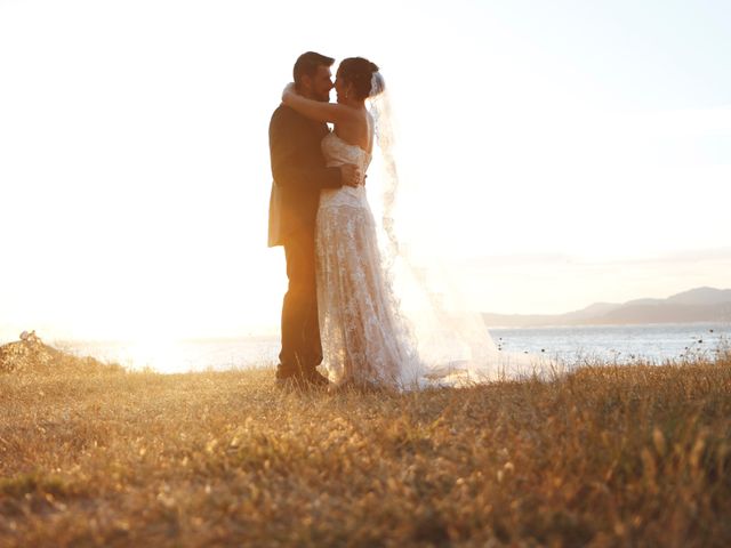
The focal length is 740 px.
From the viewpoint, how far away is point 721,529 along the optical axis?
2689mm

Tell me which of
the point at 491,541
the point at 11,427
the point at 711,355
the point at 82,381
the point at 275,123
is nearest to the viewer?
the point at 491,541

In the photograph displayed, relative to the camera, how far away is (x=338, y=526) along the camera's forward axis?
2.79 m

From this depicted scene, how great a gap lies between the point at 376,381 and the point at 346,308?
2.70 ft

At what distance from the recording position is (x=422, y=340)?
8.56 meters

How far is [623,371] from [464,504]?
195 inches

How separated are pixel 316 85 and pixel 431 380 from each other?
334 cm

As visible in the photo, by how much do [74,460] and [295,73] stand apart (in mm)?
4811

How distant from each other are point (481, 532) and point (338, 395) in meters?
4.11

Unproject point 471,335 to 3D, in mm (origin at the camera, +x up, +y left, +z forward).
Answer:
(-720, -1244, 8656)

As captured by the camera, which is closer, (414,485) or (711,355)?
(414,485)

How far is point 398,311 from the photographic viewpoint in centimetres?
812

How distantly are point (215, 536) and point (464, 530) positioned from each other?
0.94m

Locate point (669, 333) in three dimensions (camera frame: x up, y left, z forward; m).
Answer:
(-4.47, -22.68, 54.78)

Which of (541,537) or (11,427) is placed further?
(11,427)

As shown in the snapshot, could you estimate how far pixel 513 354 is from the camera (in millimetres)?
8961

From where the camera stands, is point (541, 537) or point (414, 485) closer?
point (541, 537)

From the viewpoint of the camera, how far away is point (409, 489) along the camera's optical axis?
315cm

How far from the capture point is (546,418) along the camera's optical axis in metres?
4.53

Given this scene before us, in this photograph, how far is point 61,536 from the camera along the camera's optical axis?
2.83 m

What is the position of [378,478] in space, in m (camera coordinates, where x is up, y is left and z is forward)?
(-0.96, -0.06, 3.46)

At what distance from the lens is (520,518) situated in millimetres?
2836

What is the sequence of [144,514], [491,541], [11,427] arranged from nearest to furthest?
[491,541], [144,514], [11,427]
